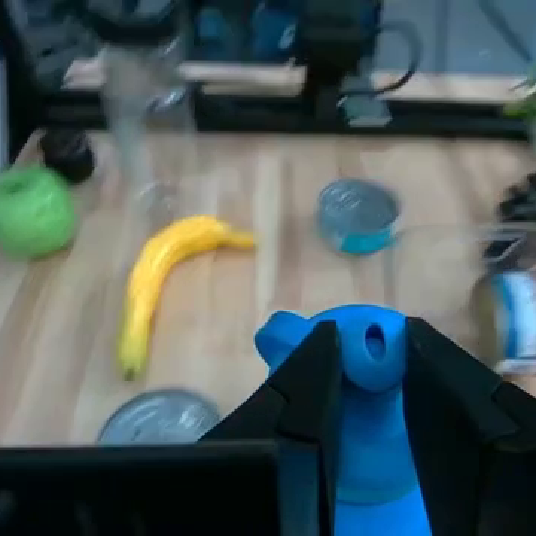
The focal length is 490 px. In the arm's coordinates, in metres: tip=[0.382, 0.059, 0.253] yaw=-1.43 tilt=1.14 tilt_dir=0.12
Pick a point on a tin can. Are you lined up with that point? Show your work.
Tin can: at (358, 210)
Spot straight below the gripper: (381, 346)
Offset right in the picture: about 0.024 m, ignoring height (the point only appears left of the landing spot because of the viewpoint)
Offset up in the picture: about 0.325 m
Picture right, in the arm's axes = (cos(yaw), sin(yaw)) = (cos(-1.43), sin(-1.43)) = (0.140, -0.990)
Picture up, in the arm's axes = (-sin(yaw), cos(yaw)) = (0.990, 0.140)
Move = offset right * picture right + offset up * picture up = 0.024 * (0.140, -0.990) + 0.325 * (0.990, 0.140) = (0.325, 0.022) m
New position = tip + move = (0.382, 0.059) + (0.325, 0.022) = (0.707, 0.081) m
Distance to move = sqrt(0.325^2 + 0.022^2) = 0.326 m
Lined up (within 0.02 m)? 0.326 >= 0.02, so no
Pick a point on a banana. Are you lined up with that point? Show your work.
Banana: at (195, 235)
Spot straight below the gripper: (381, 346)
Offset right in the picture: about -0.131 m
Offset up in the picture: about 0.277 m
Picture right, in the arm's axes = (cos(yaw), sin(yaw)) = (cos(-1.43), sin(-1.43)) = (0.140, -0.990)
Picture up, in the arm's axes = (-sin(yaw), cos(yaw)) = (0.990, 0.140)
Move = offset right * picture right + offset up * picture up = -0.131 * (0.140, -0.990) + 0.277 * (0.990, 0.140) = (0.256, 0.168) m
New position = tip + move = (0.382, 0.059) + (0.256, 0.168) = (0.638, 0.227) m
Distance to move = sqrt(0.256^2 + 0.168^2) = 0.306 m
Lined up (within 0.02 m)? 0.306 >= 0.02, so no
